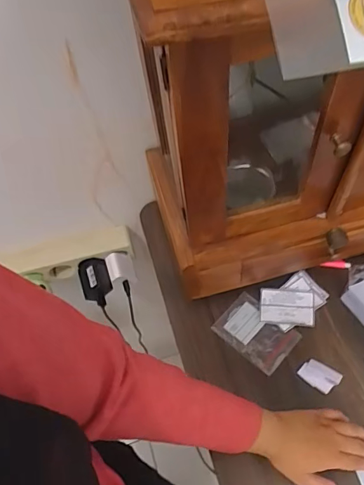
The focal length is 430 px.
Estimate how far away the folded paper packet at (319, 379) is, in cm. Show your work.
Opposite edges: (301, 364), (336, 386)
Actual size ~ 5.2 cm
Apparent size = sqrt((336 - 301)**2 + (386 - 364)**2) = 41 px
Distance = focal length * actual size / apparent size = 430 * 5.2 / 41 = 54.5 cm
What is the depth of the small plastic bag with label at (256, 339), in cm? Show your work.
Opposite edges: (227, 309), (287, 357)
Actual size ~ 10.2 cm
Apparent size = sqrt((287 - 227)**2 + (357 - 309)**2) = 77 px
Distance = focal length * actual size / apparent size = 430 * 10.2 / 77 = 57.0 cm
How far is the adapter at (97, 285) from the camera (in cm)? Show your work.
Opposite edges: (89, 258), (103, 307)
Actual size ~ 8.0 cm
Apparent size = sqrt((103 - 89)**2 + (307 - 258)**2) = 51 px
Distance = focal length * actual size / apparent size = 430 * 8.0 / 51 = 67.5 cm
